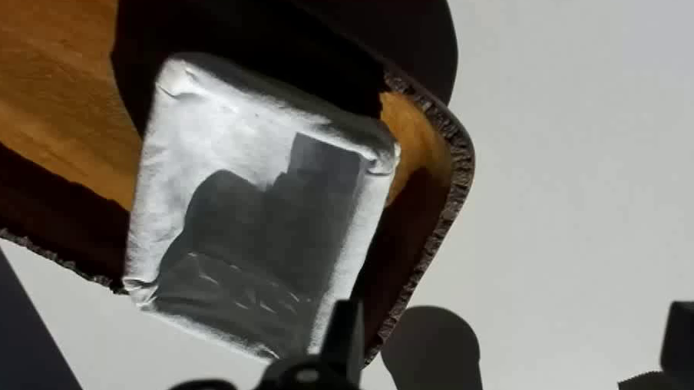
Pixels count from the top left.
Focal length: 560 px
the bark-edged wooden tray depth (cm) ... 43.4
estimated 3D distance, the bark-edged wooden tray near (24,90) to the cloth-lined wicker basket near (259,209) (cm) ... 20.4
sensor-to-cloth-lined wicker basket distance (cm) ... 42.9
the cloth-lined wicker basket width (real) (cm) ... 15.0
